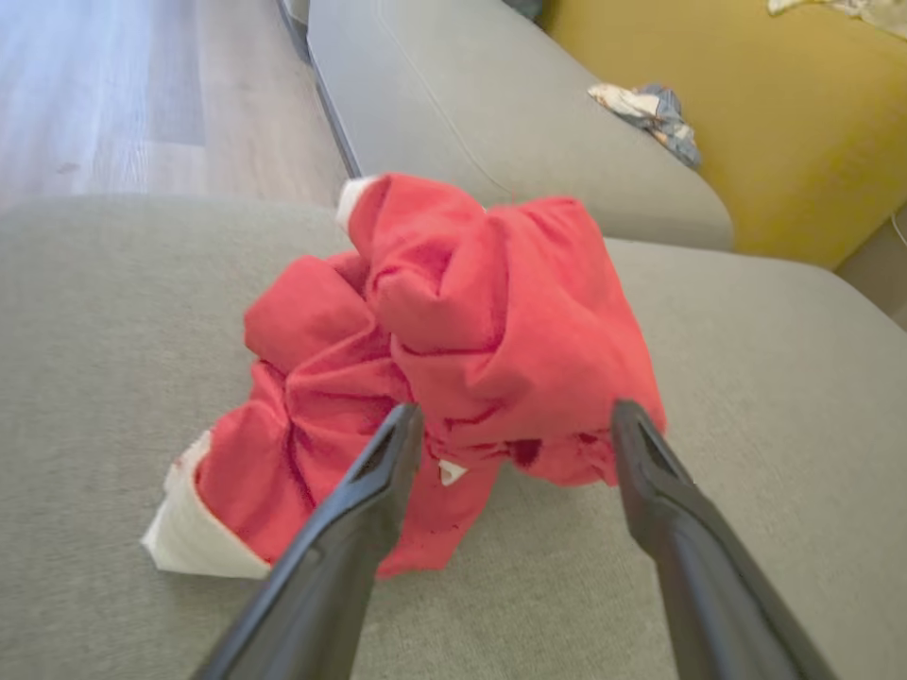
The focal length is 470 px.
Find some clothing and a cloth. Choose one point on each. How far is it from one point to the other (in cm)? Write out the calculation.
Clothing: at (896, 25), depth ≈ 85.4 cm
Cloth: at (644, 107), depth ≈ 95.4 cm
Offset in the image plane ≈ 47.2 cm
Depth offset = 95.4 - 85.4 = 10.0 cm
Straight-line distance = √(offset in the image plane² + depth offset²) = √(47.2² + 10.0²) = 48.2 cm
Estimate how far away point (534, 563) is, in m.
0.24
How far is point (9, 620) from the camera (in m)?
0.16
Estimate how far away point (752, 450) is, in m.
0.36
